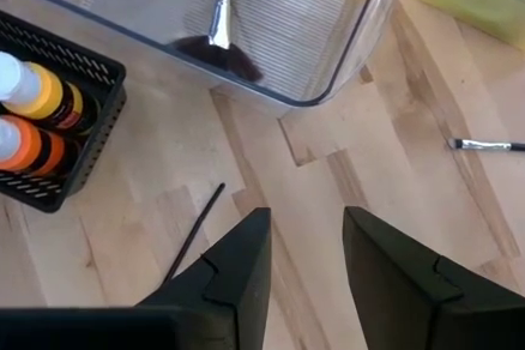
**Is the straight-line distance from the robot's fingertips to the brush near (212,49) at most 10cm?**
No

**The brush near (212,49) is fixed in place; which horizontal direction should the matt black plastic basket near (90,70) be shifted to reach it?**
Right

